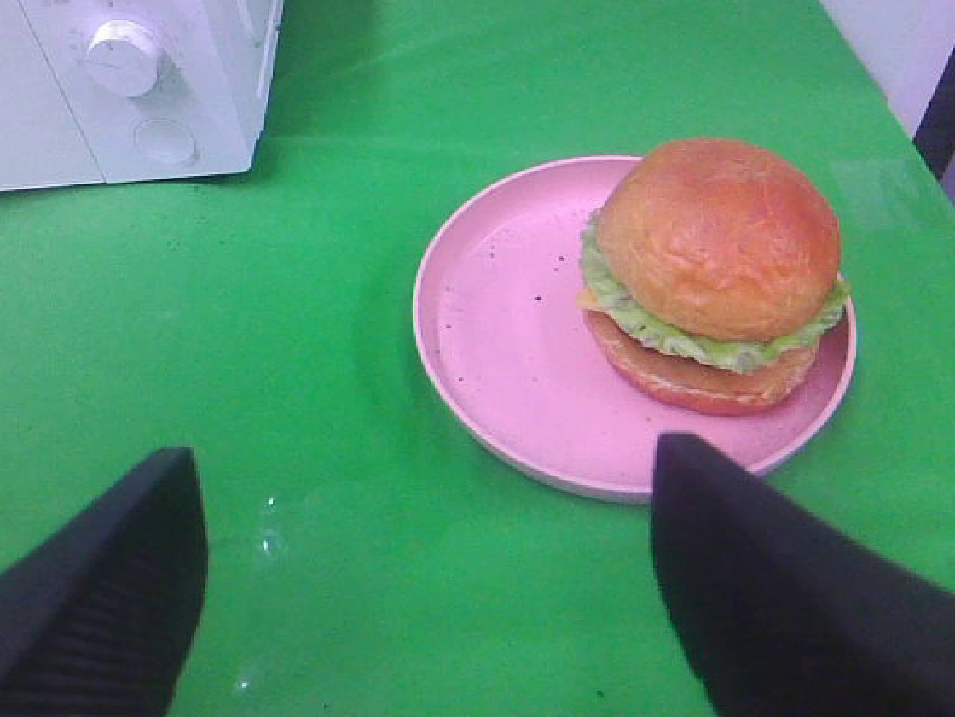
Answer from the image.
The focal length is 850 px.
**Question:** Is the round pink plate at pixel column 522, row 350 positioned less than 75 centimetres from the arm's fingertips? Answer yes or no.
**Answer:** Yes

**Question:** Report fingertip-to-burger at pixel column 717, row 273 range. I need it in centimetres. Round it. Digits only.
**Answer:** 25

